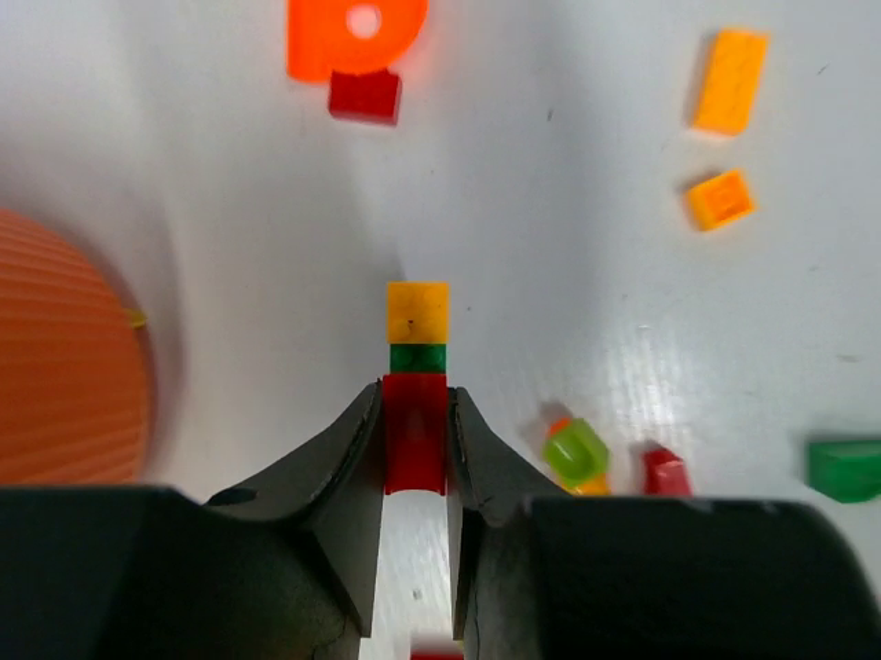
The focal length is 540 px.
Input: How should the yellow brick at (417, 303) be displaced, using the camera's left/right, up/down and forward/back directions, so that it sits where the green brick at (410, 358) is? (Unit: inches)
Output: left by 0.1 in, down by 0.6 in, forward by 0.1 in
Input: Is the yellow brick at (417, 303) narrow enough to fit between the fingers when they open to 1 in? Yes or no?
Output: yes
